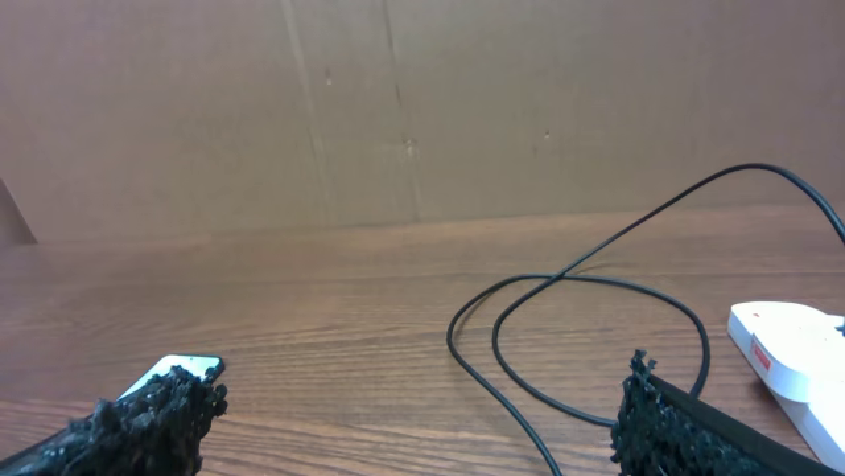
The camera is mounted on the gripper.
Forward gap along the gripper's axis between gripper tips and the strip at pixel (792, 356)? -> 132 millimetres.
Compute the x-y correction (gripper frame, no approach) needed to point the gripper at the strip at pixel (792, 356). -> Right by 224 millimetres; down by 100 millimetres.
